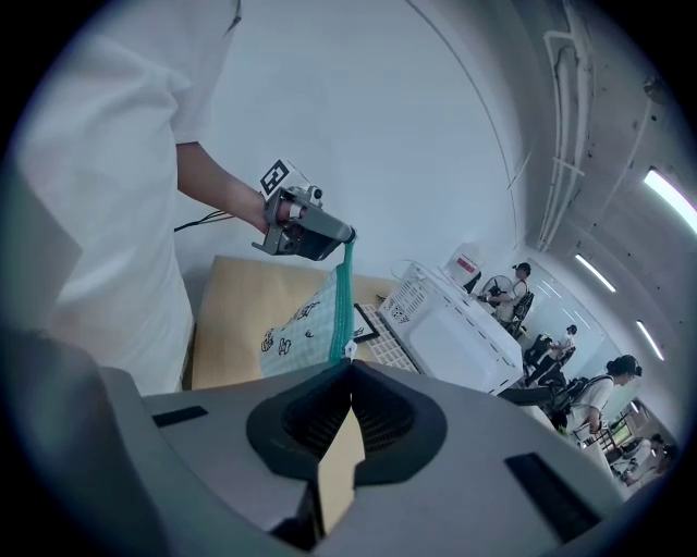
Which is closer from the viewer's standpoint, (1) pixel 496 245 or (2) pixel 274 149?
(2) pixel 274 149

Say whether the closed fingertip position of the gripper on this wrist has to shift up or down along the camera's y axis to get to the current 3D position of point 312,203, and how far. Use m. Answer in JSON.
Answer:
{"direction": "up", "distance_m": 0.183}

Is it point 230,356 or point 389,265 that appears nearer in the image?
point 230,356

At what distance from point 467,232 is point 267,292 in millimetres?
1776

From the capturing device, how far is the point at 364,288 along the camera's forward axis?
80.2cm

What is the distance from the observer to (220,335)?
0.305 m

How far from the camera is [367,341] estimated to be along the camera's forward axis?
51.1cm

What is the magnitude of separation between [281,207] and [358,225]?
0.673m

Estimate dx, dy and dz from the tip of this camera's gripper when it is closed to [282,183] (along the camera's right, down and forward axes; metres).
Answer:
(-0.098, -0.202, 0.113)

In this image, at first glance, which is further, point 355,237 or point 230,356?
point 230,356

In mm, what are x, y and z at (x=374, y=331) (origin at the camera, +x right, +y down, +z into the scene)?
(77, 175, 546)

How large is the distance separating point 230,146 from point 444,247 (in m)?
1.629

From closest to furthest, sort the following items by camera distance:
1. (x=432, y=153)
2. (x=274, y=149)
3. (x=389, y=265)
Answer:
(x=274, y=149)
(x=432, y=153)
(x=389, y=265)

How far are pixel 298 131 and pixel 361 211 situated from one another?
46.5 cm

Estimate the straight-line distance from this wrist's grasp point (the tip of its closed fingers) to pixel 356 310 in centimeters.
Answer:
50.3

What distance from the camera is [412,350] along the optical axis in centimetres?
50.7

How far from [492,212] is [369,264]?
160.7 cm

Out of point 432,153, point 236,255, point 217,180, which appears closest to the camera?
point 217,180

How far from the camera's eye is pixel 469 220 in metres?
1.298

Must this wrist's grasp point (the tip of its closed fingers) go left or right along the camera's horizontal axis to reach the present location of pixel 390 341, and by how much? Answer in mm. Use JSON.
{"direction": "right", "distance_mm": 146}

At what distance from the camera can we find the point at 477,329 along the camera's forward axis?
36.0 cm

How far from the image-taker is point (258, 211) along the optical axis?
0.808ft

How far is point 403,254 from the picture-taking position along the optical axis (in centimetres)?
117.8

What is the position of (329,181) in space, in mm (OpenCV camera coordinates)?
(-96, -433, 649)

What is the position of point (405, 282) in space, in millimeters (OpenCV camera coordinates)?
(188, 7, 555)

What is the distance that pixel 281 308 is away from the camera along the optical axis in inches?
18.23

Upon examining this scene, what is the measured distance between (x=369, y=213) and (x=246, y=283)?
2.228ft
